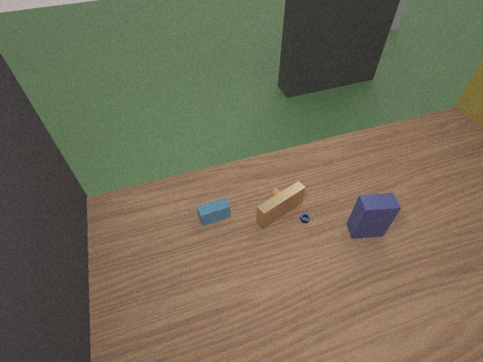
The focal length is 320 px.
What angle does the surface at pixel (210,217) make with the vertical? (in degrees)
1 deg

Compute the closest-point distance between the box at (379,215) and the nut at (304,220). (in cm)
13.1 cm

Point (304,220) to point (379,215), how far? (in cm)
25.4 cm

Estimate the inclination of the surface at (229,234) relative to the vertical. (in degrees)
90 deg

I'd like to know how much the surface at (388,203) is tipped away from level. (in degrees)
0 deg

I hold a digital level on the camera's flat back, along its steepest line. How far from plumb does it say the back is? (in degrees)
49 deg

